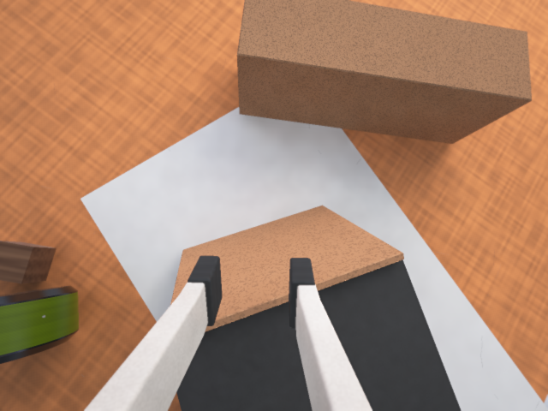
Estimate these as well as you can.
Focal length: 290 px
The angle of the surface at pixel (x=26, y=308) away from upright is 39 deg.
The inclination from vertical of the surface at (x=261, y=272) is 24 deg.
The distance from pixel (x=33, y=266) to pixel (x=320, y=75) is 24.9 cm.
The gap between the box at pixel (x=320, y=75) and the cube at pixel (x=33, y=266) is 18.9 cm.
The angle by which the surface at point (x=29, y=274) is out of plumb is 1 deg.
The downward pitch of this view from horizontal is 79 deg.
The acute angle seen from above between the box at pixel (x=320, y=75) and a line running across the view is 6 deg.
